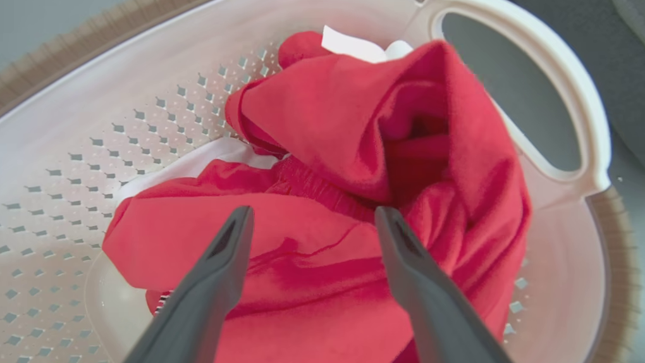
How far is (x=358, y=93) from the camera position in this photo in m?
0.12

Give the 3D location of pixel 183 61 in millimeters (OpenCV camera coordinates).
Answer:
(-80, -69, 178)

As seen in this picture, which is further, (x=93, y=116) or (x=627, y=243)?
(x=93, y=116)

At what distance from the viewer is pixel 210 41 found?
176 mm

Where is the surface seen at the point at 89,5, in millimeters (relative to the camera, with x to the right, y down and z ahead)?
(-248, -189, 323)

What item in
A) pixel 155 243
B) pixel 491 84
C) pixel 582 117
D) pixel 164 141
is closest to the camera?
pixel 582 117

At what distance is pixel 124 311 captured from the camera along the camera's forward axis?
0.832ft

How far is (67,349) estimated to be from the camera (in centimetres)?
20.1

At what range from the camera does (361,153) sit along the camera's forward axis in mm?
126

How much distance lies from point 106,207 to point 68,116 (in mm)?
101

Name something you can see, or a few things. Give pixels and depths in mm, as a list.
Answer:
- basket [76,141]: 176 mm
- clothing [360,116]: 120 mm

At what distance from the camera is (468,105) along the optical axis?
10.3 centimetres

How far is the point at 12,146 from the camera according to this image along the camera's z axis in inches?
5.84

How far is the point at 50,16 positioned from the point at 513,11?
42.5cm

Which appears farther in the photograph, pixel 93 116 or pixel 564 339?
pixel 93 116

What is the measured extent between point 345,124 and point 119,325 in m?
0.26

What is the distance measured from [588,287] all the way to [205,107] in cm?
23.9

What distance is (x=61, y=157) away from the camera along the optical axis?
0.578ft
